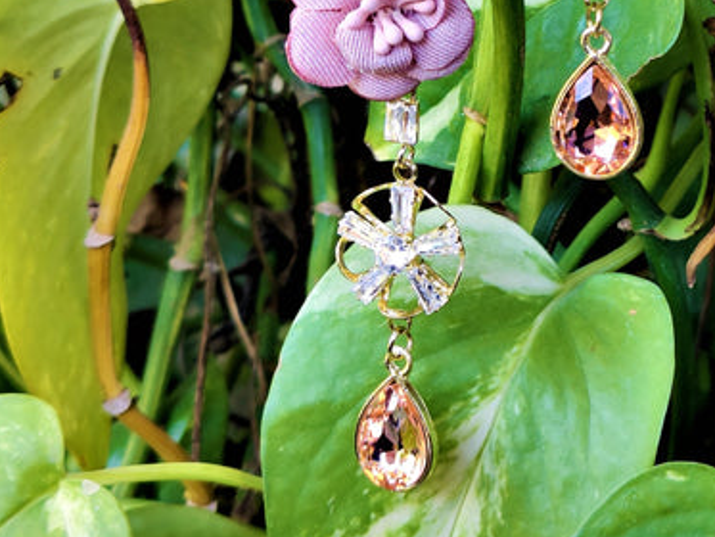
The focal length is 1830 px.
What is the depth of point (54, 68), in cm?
29.5
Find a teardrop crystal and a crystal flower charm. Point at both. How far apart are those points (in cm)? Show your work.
Teardrop crystal: at (597, 121), depth: about 24.4 cm
Crystal flower charm: at (399, 254), depth: about 23.3 cm
Gap across the image: about 3.0 cm
Depth gap = 24.4 - 23.3 = 1.1 cm
Straight-line distance = sqrt(gap across the image^2 + depth gap^2) = sqrt(3.0^2 + 1.1^2) = 3.2 cm
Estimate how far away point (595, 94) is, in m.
0.244
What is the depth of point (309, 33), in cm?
22.3
